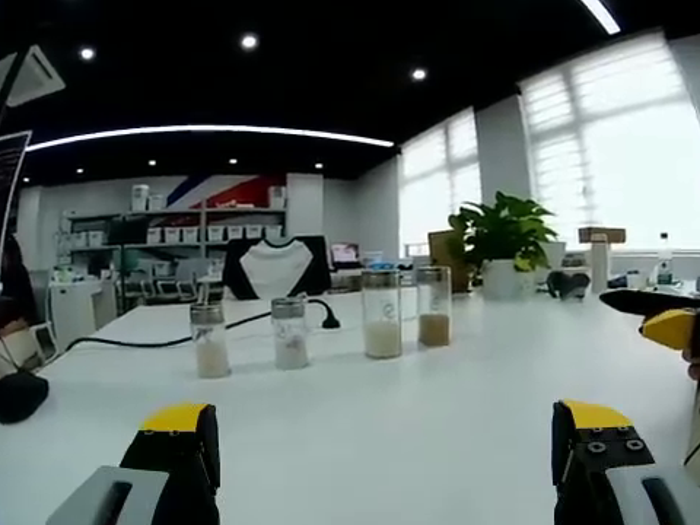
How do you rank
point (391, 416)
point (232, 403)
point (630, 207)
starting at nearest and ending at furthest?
1. point (391, 416)
2. point (232, 403)
3. point (630, 207)

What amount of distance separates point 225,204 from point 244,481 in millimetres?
5334

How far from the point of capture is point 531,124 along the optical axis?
7.499 ft

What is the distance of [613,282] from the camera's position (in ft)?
2.936

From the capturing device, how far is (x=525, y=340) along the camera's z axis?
42.3 centimetres

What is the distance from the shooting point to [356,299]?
1.060m

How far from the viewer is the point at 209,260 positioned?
429.8 cm

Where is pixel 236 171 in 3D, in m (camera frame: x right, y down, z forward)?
(-2.032, -1.606, 5.021)

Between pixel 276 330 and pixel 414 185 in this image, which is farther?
pixel 414 185

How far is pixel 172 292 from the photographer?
3800mm

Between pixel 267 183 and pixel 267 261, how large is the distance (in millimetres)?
4344

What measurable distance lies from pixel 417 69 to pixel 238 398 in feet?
9.996

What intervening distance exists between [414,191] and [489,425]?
13.589 ft

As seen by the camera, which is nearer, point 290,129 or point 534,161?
point 534,161

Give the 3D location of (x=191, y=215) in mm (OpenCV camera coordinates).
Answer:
(-2668, -797, 4612)

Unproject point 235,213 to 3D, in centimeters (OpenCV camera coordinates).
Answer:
(-193.8, -82.0, 487.0)

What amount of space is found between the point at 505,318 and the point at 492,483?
0.540 metres

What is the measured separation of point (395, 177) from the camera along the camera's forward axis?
4524 millimetres

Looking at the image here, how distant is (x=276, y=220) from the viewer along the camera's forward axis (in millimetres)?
5073

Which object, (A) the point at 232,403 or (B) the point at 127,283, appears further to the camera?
(B) the point at 127,283

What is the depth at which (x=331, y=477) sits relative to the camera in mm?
160

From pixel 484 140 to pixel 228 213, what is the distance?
402.0cm

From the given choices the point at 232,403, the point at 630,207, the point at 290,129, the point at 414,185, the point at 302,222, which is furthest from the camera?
the point at 302,222
